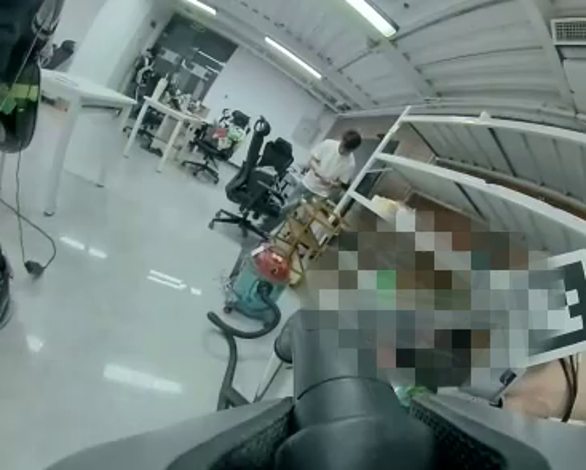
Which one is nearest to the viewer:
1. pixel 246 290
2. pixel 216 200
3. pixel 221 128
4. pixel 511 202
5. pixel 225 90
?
pixel 511 202

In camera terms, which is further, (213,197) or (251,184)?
(213,197)

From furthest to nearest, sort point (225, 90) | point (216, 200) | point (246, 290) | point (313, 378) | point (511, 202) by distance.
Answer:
point (225, 90) > point (216, 200) > point (246, 290) > point (511, 202) > point (313, 378)

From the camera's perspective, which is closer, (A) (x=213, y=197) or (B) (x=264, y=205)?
(B) (x=264, y=205)

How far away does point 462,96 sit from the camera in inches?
97.49

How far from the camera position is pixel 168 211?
229.9 centimetres

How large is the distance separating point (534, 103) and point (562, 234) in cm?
153.8

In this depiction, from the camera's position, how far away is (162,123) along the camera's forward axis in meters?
3.766

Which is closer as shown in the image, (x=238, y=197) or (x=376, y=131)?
(x=238, y=197)

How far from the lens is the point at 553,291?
88mm

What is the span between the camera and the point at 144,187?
2476mm

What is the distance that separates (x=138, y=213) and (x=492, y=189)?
8.081ft

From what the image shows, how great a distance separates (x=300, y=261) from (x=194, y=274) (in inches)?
43.26

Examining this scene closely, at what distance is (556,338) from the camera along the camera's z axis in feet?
0.263

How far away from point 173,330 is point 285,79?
595.9 centimetres

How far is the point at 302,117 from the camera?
5835 millimetres

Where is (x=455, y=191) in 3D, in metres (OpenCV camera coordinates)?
(1.064, -0.338, 1.402)

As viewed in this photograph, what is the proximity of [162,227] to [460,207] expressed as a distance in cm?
240.5

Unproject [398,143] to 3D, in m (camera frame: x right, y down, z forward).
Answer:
(0.989, -0.943, 2.221)

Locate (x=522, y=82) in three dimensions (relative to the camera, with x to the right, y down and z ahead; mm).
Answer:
(1978, -1581, 1495)

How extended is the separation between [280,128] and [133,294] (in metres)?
5.471

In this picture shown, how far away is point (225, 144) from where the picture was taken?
12.929 feet

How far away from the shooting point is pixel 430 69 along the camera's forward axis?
251.5cm
